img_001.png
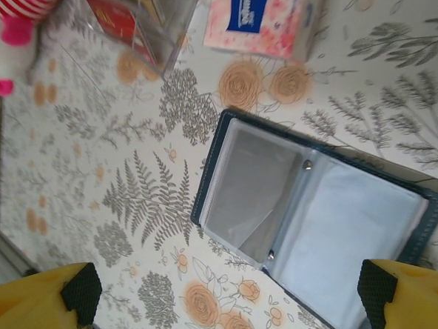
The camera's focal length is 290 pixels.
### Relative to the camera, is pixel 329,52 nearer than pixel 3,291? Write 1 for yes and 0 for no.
0

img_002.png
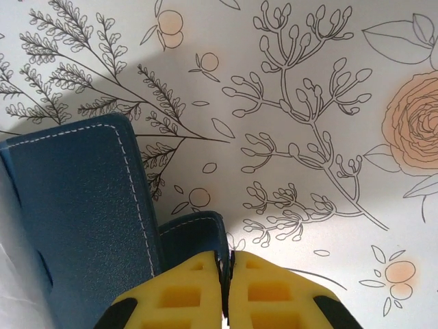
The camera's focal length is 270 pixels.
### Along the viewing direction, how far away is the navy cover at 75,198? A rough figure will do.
98 mm.

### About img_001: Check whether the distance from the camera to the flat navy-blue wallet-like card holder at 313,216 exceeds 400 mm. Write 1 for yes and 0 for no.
0

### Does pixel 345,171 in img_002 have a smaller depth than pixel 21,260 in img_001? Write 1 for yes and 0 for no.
1

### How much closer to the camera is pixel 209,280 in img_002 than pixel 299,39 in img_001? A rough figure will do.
105 mm.

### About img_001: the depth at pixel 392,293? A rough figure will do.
76 mm.

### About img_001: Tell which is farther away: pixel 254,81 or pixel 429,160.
Pixel 254,81.

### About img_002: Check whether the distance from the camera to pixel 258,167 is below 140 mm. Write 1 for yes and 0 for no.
1

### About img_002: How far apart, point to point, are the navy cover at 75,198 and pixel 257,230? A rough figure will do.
74 mm.

